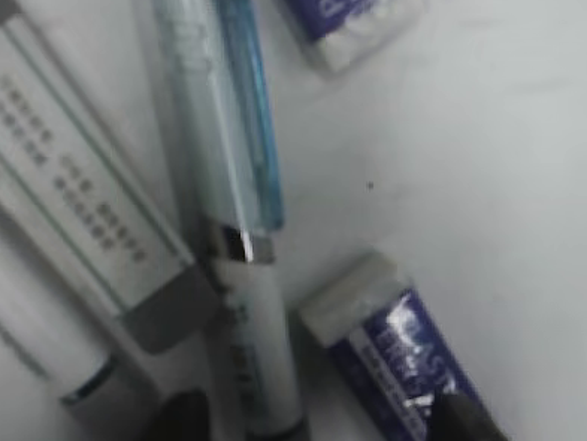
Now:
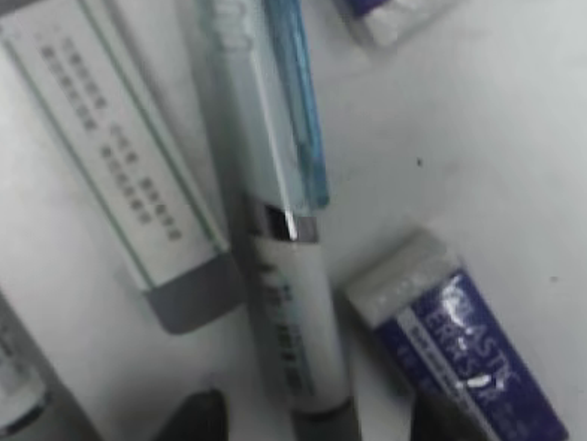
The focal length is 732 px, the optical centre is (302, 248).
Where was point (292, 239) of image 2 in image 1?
[248, 261]
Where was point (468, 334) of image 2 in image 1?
[416, 352]
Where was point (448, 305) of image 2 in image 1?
[398, 324]
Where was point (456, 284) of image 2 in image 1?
[405, 304]
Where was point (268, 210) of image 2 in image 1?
[225, 231]
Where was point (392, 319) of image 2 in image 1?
[344, 338]
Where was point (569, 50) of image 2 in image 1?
[508, 80]
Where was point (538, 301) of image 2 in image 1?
[482, 320]
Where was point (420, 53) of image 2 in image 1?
[370, 79]
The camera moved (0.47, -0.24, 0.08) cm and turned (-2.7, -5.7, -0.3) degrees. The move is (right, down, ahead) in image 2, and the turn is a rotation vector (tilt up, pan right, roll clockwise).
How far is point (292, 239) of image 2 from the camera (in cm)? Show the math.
Match in image 1: (248, 261)
Lens distortion: small
Corrected for the turn = (248, 261) rotated by (2.7, 5.7, 0.3) degrees = (321, 226)
Parallax in x = 321 - 292 = 29 px
Pixels from centre = 321 - 302 = 19 px
Depth = (focal length * move right - pixels from centre * move ahead) / parallax = (732 * 0.47 - 19 * 0.08) / 29 = (344.04 - 1.52) / 29 = 342.52 / 29 = 11.8 cm
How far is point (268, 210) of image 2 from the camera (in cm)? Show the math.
Match in image 1: (225, 231)
Lens distortion: small
Corrected for the turn = (225, 231) rotated by (2.7, 5.7, 0.3) degrees = (298, 196)
Parallax in x = 298 - 268 = 30 px
Pixels from centre = 298 - 302 = -4 px
Depth = (focal length * move right - pixels from centre * move ahead) / parallax = (732 * 0.47 - (-4) * 0.08) / 30 = (344.04 - (-0.32)) / 30 = 344.36 / 30 = 11.5 cm
